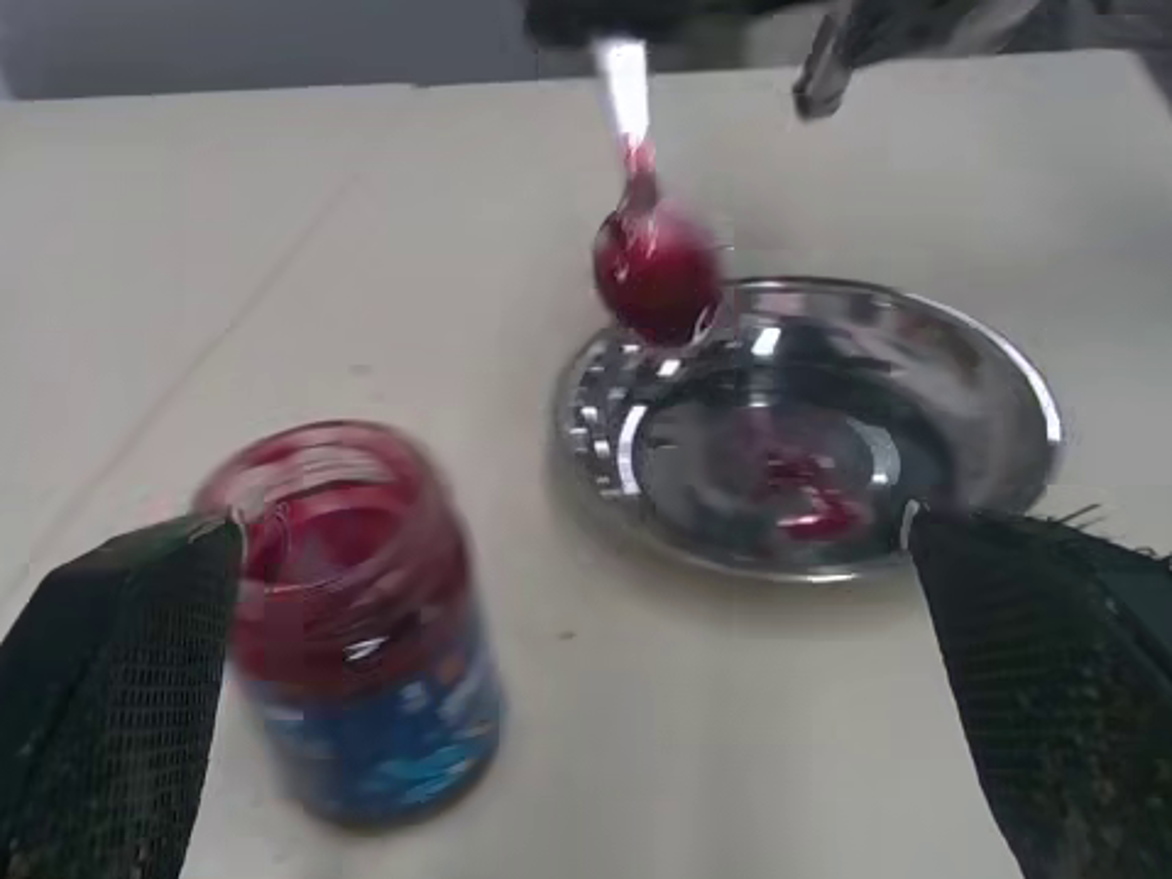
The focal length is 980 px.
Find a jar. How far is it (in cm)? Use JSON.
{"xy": [358, 618], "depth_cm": 17.9}
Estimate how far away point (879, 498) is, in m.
0.27
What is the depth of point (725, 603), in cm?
25.8
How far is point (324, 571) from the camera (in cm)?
19.8
